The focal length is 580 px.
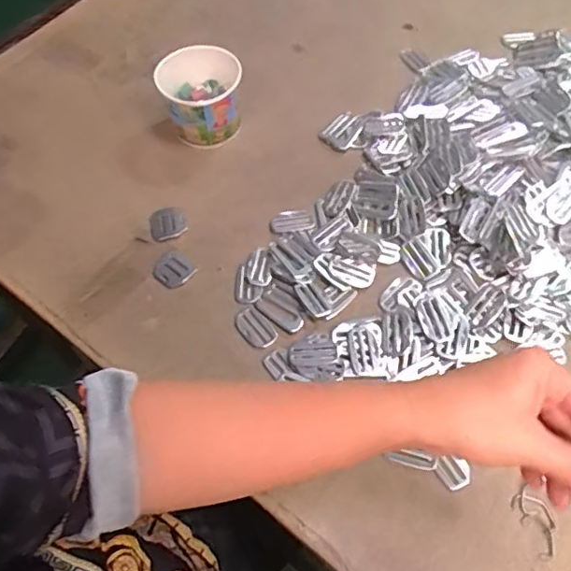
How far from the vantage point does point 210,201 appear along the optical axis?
2.102ft

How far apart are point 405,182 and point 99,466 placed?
1.429 ft

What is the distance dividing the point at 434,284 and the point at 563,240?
133mm

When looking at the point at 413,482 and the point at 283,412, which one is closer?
the point at 283,412

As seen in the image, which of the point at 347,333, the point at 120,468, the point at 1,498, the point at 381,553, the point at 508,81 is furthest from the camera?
the point at 508,81

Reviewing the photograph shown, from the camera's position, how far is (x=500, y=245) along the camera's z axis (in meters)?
0.56

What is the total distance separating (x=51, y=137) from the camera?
0.71m

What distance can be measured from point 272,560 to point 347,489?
0.33m

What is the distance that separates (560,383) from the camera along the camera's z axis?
1.065 ft

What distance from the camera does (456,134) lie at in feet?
2.13

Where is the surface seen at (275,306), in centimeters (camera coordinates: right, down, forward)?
(-1.0, 2.0, 57.1)

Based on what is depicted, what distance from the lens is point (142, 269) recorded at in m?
0.60

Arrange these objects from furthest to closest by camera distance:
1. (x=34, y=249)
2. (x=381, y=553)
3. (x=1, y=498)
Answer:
(x=34, y=249)
(x=381, y=553)
(x=1, y=498)

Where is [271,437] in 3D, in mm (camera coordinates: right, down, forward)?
(-8, 91, 342)

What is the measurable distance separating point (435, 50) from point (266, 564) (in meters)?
0.71

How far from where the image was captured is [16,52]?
795 millimetres

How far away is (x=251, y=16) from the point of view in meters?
0.75

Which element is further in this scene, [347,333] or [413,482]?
[347,333]

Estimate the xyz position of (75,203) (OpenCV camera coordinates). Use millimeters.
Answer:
(-241, -94, 664)

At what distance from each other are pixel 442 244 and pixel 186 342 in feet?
0.91

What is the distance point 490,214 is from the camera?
0.58m

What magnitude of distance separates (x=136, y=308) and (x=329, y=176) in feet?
0.84

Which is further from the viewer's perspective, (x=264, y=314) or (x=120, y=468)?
(x=264, y=314)
